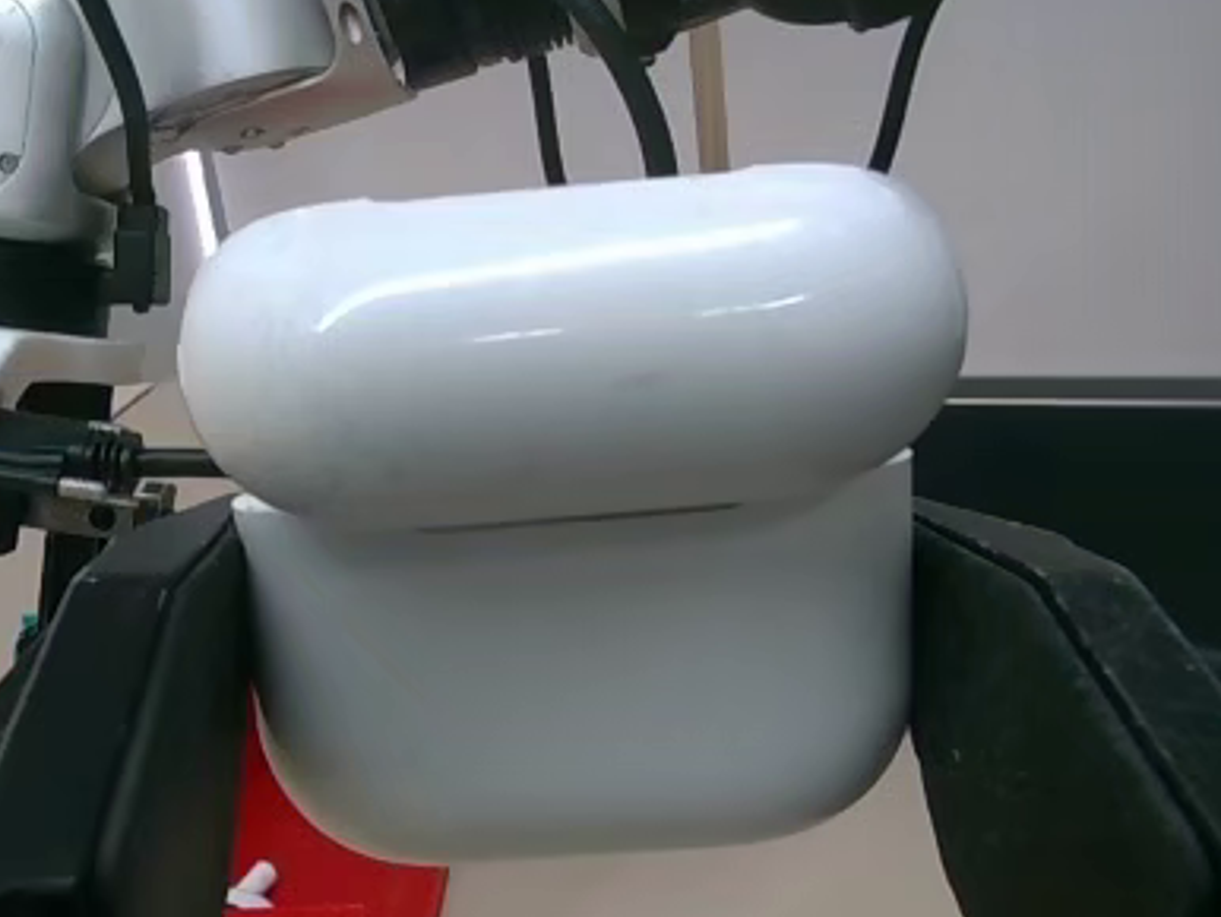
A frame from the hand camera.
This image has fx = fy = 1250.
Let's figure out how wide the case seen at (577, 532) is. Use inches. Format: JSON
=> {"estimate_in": 1.9}
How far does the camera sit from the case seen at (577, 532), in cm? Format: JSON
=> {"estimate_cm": 8.8}
